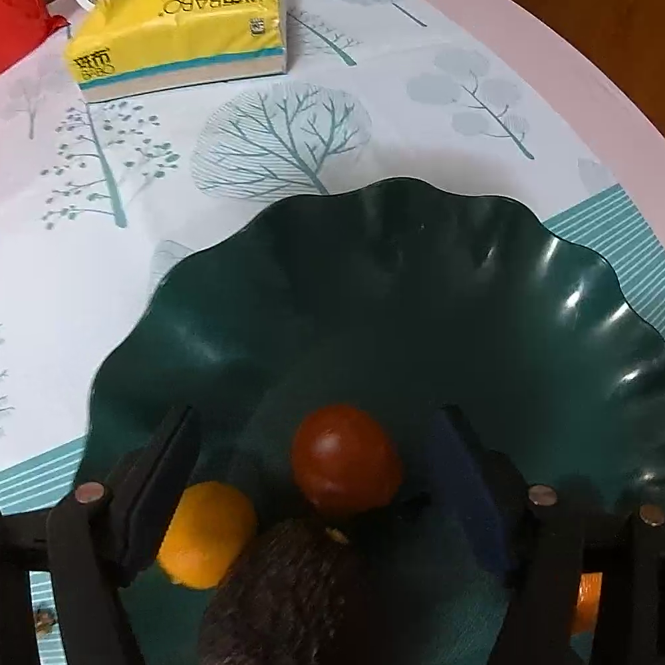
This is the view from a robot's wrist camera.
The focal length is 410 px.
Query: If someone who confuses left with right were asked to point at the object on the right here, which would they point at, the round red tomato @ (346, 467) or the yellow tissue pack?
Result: the yellow tissue pack
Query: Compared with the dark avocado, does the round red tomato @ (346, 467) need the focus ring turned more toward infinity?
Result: yes
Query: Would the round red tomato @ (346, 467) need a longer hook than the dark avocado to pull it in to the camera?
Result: yes
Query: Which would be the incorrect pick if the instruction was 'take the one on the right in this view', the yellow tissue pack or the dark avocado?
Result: the yellow tissue pack
